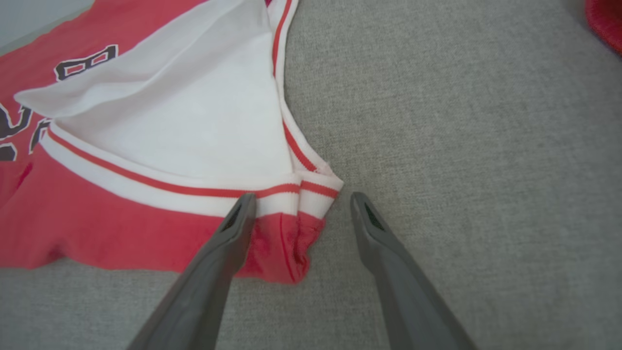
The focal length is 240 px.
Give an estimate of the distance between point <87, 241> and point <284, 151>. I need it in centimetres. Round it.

11 centimetres

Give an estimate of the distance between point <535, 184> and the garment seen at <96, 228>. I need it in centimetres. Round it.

20 centimetres

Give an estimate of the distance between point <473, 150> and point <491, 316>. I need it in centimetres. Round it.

6 centimetres

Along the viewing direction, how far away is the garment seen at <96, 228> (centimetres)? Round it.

12 centimetres

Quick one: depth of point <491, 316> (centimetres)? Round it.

8 centimetres

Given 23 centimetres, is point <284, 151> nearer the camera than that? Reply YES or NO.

YES

